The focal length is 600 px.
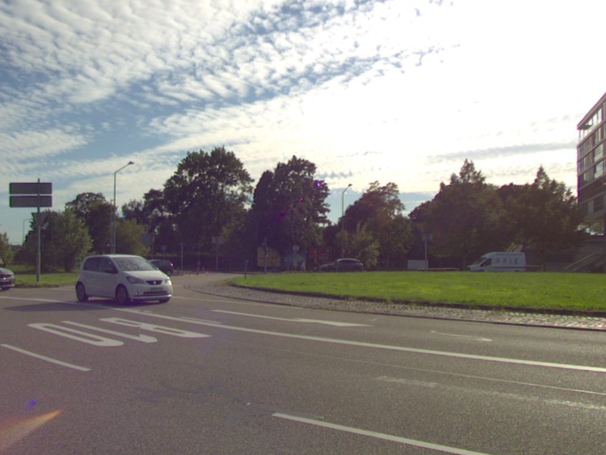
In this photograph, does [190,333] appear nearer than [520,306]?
Yes

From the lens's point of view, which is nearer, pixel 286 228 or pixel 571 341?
pixel 571 341

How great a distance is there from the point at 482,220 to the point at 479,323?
5867cm

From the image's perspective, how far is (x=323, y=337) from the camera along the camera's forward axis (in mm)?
10569

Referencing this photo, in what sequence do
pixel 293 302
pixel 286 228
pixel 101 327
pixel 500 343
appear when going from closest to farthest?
pixel 500 343 → pixel 101 327 → pixel 293 302 → pixel 286 228

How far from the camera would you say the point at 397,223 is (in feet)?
241

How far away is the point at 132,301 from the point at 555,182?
211 feet

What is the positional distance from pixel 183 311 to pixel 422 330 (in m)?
6.55

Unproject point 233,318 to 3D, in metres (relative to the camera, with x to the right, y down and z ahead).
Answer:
(-1.62, 2.06, 13.71)

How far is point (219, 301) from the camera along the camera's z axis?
18.8 m

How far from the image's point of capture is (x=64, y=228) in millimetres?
58396

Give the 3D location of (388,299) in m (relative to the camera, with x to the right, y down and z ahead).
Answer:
(2.33, 1.95, 16.91)

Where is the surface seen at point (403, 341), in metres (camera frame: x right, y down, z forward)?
(1.64, 1.85, 10.14)

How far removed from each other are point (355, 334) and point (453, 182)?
64354mm

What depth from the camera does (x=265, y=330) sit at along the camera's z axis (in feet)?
37.8

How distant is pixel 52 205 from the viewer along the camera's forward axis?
92.1 ft

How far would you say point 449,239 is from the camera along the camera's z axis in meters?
70.6

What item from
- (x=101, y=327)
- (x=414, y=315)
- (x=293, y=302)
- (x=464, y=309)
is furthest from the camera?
(x=293, y=302)

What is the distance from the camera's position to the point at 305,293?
19.6 m

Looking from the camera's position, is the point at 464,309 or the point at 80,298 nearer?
the point at 464,309

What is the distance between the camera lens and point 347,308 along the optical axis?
15712 mm

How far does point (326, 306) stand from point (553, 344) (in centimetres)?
701

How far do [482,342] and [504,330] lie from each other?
1.91 meters
